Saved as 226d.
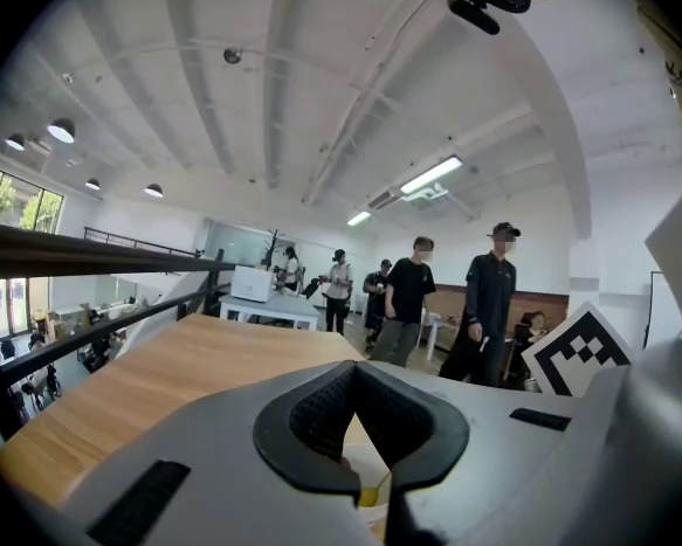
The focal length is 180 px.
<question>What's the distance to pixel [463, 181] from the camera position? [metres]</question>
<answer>2.52</answer>
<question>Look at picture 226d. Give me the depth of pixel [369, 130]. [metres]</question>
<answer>2.35</answer>
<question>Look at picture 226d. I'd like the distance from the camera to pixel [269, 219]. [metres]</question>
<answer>5.36</answer>
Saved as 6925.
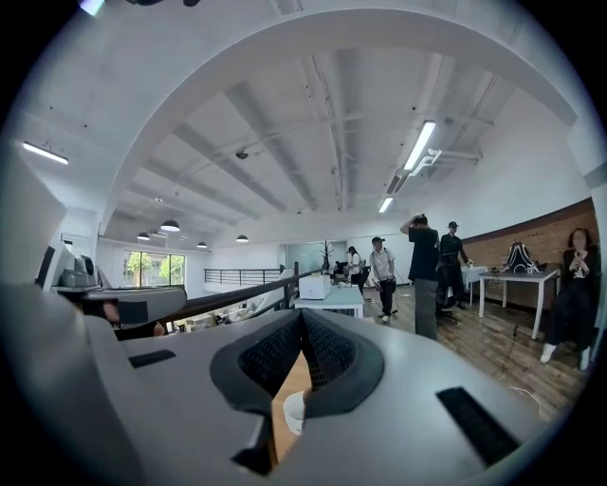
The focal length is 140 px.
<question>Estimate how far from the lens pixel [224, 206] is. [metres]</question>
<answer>5.10</answer>
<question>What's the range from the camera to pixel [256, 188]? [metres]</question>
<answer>4.27</answer>
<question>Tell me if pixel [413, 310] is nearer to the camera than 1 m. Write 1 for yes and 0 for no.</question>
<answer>0</answer>
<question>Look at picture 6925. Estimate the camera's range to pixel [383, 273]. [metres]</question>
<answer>2.64</answer>
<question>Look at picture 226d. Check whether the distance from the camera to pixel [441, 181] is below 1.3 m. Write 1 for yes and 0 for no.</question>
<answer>0</answer>
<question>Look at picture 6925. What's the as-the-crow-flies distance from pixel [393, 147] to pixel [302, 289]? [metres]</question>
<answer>3.26</answer>
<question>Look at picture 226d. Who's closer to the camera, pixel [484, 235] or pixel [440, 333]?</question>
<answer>pixel [484, 235]</answer>
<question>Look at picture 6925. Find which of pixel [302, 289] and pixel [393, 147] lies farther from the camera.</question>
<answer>pixel [393, 147]</answer>
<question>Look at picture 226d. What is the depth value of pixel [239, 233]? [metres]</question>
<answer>5.45</answer>
